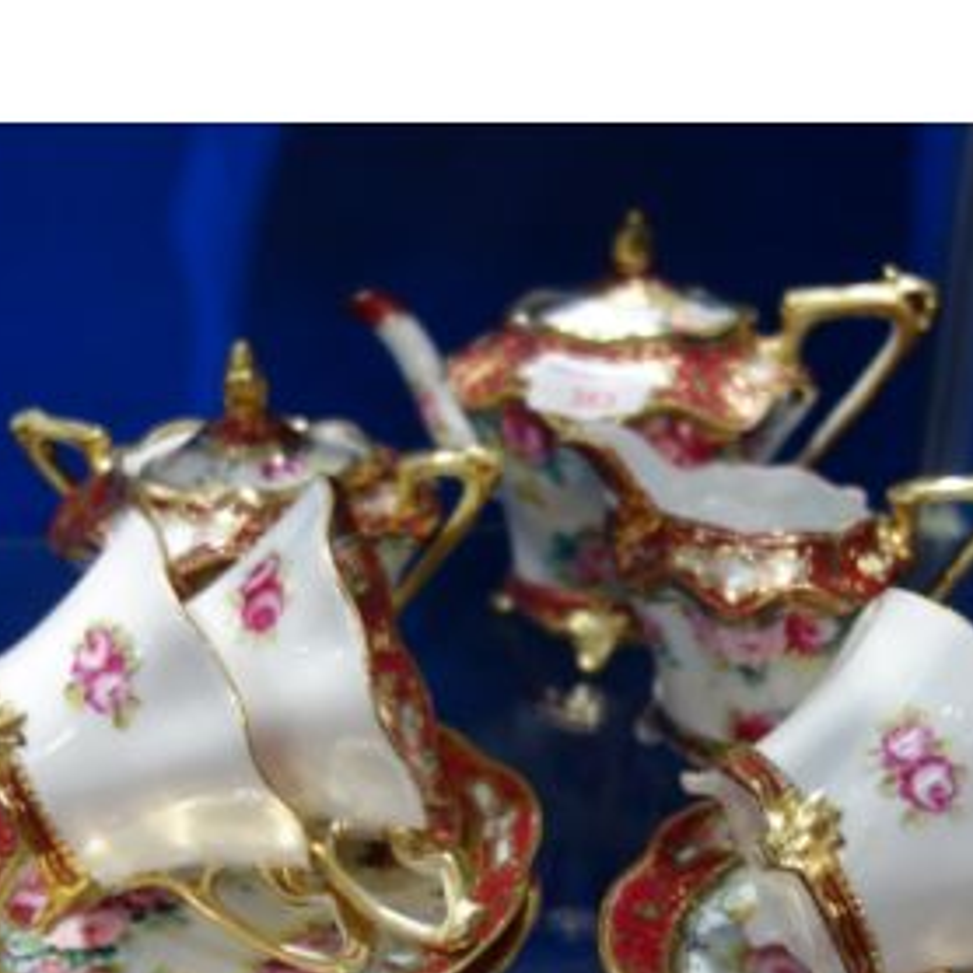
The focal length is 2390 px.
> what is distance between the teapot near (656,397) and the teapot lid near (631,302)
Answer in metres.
Approximately 0.04 metres.
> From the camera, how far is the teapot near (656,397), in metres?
Estimated at 0.61 metres.
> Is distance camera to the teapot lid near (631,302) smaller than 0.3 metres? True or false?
false
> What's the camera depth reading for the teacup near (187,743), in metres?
0.49 metres from the camera.
